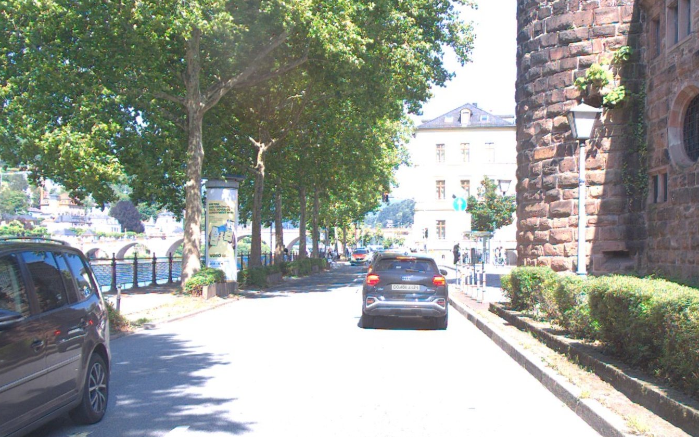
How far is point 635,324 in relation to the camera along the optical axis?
343 inches

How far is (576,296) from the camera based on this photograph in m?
11.7

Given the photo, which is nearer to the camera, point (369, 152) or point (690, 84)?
point (690, 84)

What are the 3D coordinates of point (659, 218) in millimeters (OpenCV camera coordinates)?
(9017, -8, 23883)

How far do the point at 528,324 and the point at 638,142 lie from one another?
498 inches

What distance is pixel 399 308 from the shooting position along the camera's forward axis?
16.5m

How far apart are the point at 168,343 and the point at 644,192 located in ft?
51.8

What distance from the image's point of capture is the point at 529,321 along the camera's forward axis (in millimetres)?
14433

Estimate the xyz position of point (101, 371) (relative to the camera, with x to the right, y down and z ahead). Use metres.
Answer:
(-2.26, 1.33, 7.81)

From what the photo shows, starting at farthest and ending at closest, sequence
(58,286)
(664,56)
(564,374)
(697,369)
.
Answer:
(664,56) > (564,374) > (58,286) > (697,369)

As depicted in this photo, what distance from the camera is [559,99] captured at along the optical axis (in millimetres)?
26582

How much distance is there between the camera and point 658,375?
8.19 meters

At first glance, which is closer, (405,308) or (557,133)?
(405,308)

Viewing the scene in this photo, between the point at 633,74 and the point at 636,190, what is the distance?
337 centimetres

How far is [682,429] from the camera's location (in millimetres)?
6475

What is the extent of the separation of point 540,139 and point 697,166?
680cm

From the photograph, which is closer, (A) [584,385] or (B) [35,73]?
(A) [584,385]

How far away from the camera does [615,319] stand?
31.4 feet

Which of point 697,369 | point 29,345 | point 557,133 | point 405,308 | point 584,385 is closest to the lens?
point 29,345

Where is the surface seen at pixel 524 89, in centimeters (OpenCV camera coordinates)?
(590, -414, 2813)

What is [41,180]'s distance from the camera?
34636mm

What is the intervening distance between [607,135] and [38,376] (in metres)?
21.9

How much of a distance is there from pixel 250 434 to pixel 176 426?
0.76m
